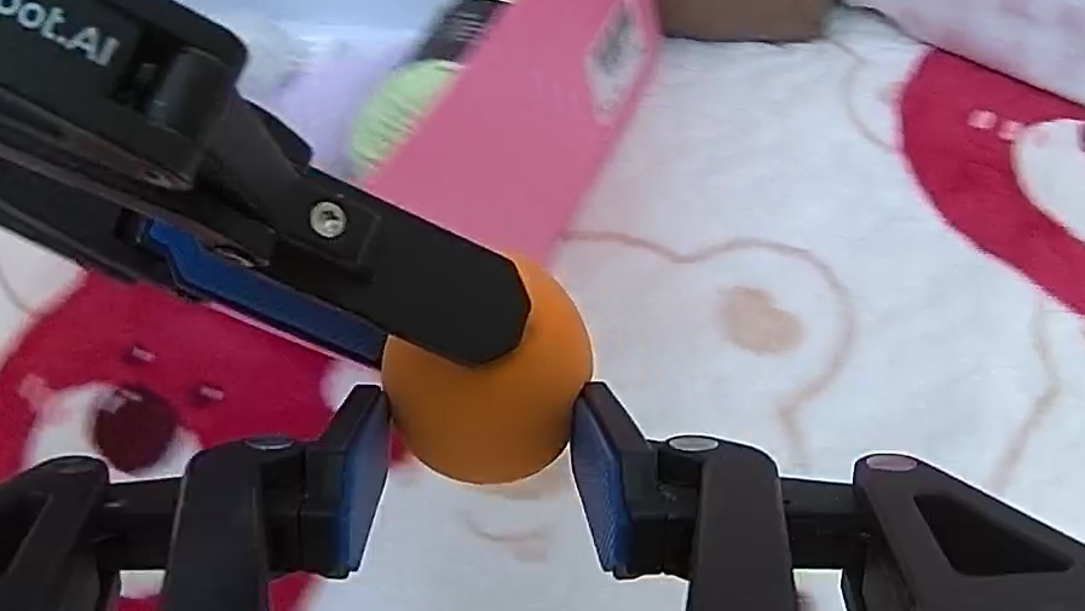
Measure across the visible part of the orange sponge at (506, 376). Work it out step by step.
True size ≈ 3.4 cm
Endpoints: (407, 445), (583, 325)
Size in pixels = √((583 - 407)² + (445 - 325)²) = 213 px
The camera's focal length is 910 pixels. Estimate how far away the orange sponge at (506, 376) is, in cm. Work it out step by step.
Distance = focal length × true size / size in pixels = 910 × 3.4 / 213 = 14.5 cm
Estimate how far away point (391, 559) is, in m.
0.29
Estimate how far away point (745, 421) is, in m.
0.29
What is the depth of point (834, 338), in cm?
30.2
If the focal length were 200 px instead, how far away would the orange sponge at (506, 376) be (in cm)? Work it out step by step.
Distance = focal length × true size / size in pixels = 200 × 3.4 / 213 = 3.2 cm
